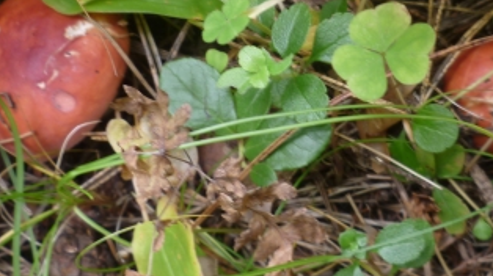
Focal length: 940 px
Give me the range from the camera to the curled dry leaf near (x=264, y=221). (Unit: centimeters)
around 28.4 cm

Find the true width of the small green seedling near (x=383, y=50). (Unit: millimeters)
around 29 mm

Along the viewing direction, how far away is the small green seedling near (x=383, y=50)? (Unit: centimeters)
around 27.9 cm

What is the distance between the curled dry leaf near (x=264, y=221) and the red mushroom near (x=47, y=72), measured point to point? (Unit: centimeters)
around 8.4 cm

